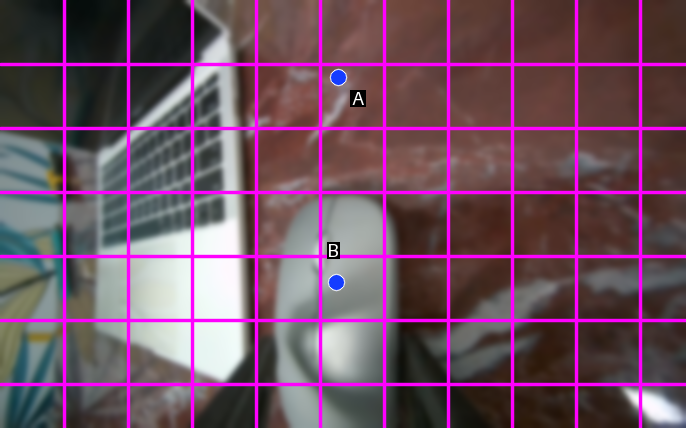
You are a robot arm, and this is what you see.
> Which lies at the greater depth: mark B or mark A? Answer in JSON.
{"result": "mark A"}
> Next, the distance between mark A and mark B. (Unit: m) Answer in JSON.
{"result_m": 0.095}
